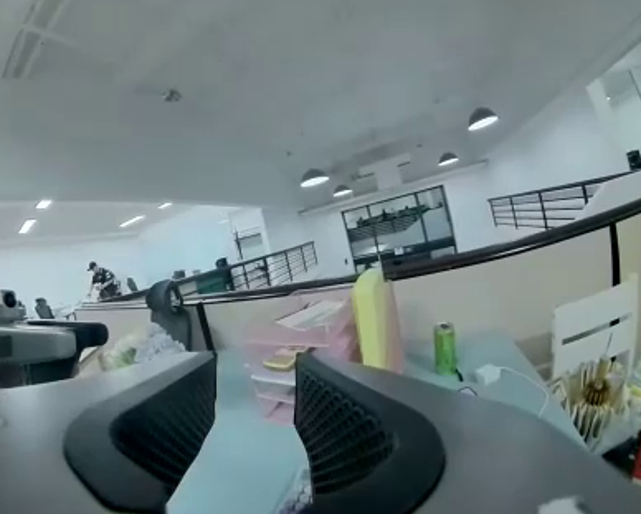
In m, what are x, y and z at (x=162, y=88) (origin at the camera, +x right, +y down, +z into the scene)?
(-1.918, -2.181, 2.313)

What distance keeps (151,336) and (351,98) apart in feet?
15.197

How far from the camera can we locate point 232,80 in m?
2.703

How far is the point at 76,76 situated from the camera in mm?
1432

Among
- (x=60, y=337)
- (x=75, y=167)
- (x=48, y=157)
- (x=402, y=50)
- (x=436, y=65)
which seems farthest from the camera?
(x=436, y=65)

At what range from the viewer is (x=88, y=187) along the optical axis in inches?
74.04

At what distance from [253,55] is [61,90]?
2334 mm

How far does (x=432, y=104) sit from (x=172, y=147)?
5.092m

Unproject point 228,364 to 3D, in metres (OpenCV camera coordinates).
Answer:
(-0.372, 0.471, 0.981)

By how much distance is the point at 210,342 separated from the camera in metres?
1.171

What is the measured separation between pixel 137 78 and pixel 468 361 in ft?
12.239

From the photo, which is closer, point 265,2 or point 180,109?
point 265,2

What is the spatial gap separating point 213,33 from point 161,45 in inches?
23.61

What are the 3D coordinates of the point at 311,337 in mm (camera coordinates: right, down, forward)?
(-16, 184, 563)

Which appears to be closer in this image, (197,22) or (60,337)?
(60,337)

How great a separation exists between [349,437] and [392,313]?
0.658 metres

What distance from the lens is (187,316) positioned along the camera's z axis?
3.265ft

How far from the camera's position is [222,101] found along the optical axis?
3.030 metres

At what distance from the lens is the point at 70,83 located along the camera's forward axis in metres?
1.427

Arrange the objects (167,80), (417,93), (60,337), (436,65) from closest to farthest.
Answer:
1. (60,337)
2. (167,80)
3. (436,65)
4. (417,93)

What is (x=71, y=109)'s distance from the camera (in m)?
1.531

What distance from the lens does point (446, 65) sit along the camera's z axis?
344.6cm

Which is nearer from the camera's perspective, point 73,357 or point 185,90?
point 73,357
